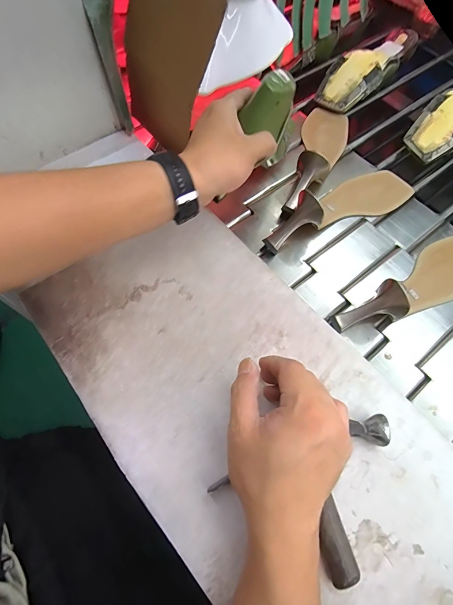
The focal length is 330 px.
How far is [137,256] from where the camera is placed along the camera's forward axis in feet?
1.286

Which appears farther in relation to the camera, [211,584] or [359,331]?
[359,331]

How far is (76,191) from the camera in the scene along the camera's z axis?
26.9 cm

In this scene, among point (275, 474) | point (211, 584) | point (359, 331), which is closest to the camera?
point (275, 474)

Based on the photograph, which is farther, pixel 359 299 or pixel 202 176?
pixel 359 299

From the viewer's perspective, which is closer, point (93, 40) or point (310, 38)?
point (93, 40)

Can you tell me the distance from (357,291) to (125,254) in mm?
305

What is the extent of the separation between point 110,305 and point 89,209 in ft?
0.393

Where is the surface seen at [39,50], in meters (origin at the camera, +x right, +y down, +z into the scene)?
(-0.198, -0.267, 0.350)

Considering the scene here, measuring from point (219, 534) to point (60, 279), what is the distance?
0.307 meters

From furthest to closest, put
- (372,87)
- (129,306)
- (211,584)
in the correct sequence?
(372,87) > (129,306) > (211,584)

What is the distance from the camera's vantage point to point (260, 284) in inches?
15.08

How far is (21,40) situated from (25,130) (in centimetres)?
9.2

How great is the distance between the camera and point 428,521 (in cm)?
28.8

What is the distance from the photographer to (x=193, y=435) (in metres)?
0.318

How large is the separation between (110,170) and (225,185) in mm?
111

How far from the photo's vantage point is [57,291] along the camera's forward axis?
1.209ft

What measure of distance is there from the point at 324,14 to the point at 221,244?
482mm

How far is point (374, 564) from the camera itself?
276 mm

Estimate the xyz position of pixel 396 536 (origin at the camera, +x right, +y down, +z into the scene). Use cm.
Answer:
(14.7, 20.2, 28.4)

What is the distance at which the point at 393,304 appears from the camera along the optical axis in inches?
15.02

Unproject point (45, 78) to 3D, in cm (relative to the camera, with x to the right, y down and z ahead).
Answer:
(-20.4, -25.1, 37.1)

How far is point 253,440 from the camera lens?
24.2 centimetres
